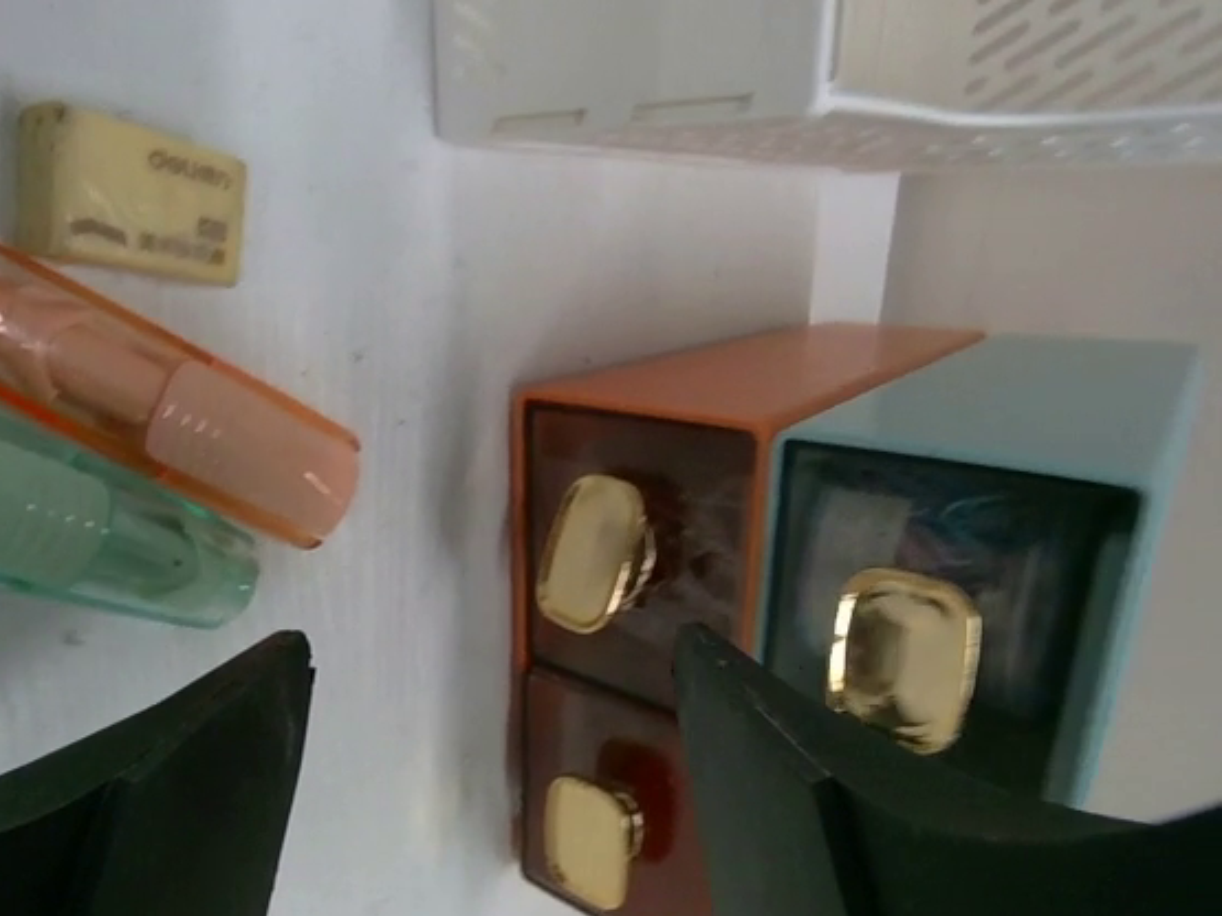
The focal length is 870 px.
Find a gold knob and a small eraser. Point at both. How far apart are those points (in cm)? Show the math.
Gold knob: pixel (593, 826), depth: about 23.8 cm
Small eraser: pixel (117, 192), depth: about 13.3 cm
Offset in the image plane: about 15.6 cm
Depth offset = 23.8 - 13.3 = 10.5 cm
Total distance = sqrt(offset in the image plane^2 + depth offset^2) = sqrt(15.6^2 + 10.5^2) = 18.8 cm
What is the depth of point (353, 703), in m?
0.214
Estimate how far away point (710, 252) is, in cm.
31.1
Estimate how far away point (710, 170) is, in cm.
29.9
